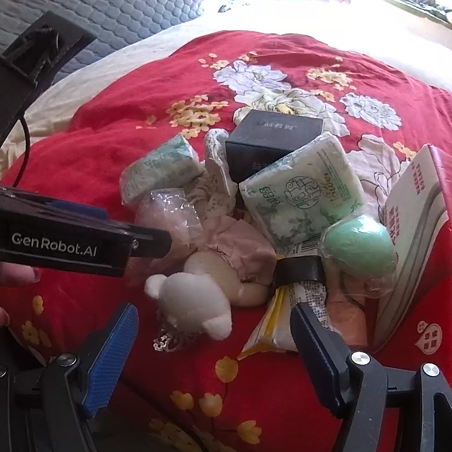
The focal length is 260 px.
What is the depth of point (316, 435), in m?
0.12
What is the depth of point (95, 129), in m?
0.34
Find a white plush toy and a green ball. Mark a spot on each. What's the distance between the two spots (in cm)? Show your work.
White plush toy: at (192, 302), depth: about 15.1 cm
Green ball: at (360, 246), depth: about 14.2 cm
Offset across the image: about 10.8 cm
Depth offset = 15.1 - 14.2 = 0.9 cm
Total distance = sqrt(offset across the image^2 + depth offset^2) = sqrt(10.8^2 + 0.9^2) = 10.8 cm
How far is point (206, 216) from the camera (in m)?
0.20
